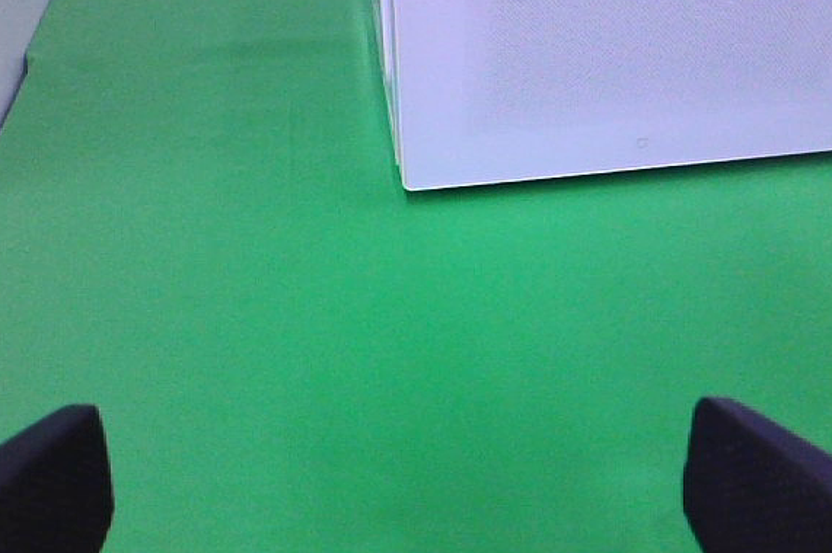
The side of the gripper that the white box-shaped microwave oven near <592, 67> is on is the right.
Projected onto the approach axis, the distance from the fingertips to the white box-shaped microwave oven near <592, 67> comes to 42 cm.
